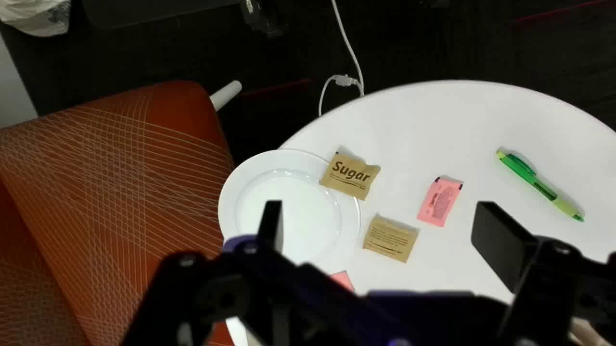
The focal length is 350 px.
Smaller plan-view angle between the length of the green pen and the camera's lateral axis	37 degrees
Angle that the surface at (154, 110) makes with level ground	32 degrees
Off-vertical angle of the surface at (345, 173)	86 degrees
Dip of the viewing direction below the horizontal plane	72 degrees
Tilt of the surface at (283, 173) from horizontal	3 degrees
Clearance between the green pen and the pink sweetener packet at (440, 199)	0.050 m
